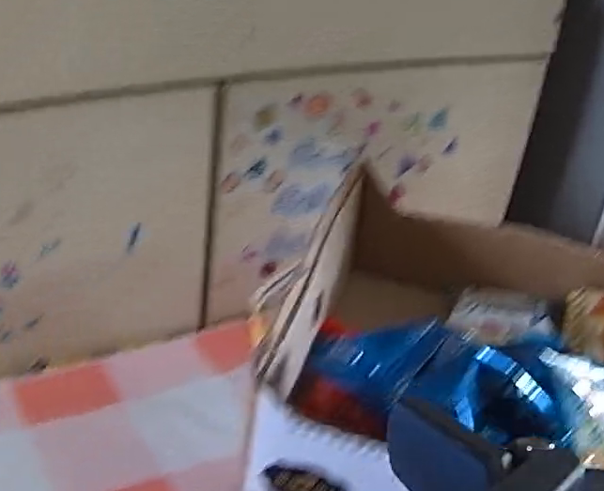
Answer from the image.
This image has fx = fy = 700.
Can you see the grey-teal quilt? no
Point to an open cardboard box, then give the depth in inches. (463, 253), 17.0 in
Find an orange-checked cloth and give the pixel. (79, 451)
